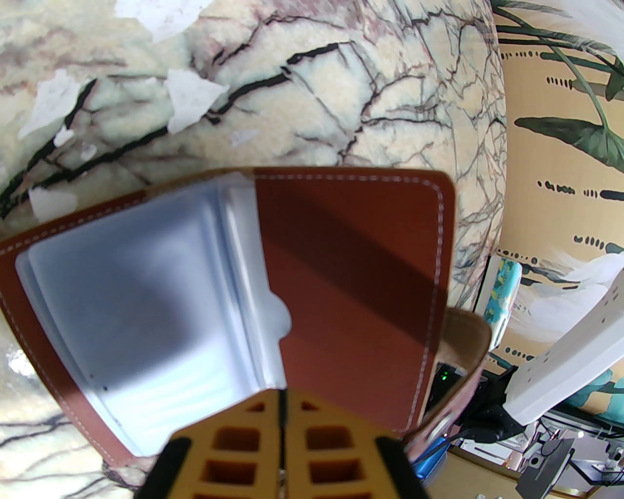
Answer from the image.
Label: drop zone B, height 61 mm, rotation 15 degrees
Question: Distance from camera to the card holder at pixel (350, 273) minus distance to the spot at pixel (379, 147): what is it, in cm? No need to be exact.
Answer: -8 centimetres

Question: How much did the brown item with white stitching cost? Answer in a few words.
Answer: Can't tell from the photo.

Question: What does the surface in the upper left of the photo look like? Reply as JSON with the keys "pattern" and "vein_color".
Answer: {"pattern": "marble-like", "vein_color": "black"}

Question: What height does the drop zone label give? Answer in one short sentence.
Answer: The label gives a height of 61 mm.

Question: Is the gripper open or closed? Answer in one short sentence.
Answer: The gripper looks closed.

